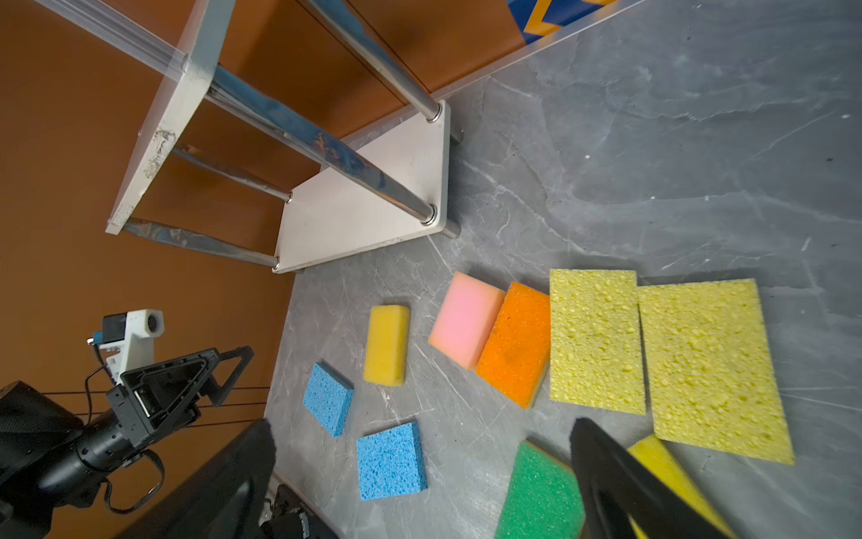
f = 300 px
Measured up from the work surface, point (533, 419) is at 0mm.
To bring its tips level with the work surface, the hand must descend 277mm.
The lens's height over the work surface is 357mm.
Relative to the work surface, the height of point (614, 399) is 19mm.
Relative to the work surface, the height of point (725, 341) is 17mm.
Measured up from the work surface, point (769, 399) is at 19mm.
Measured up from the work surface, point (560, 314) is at 34mm.
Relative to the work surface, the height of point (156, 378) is 281mm.
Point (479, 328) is 31mm above the work surface.
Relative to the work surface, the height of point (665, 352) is 16mm.
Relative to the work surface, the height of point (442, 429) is 0mm.
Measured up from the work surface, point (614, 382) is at 19mm.
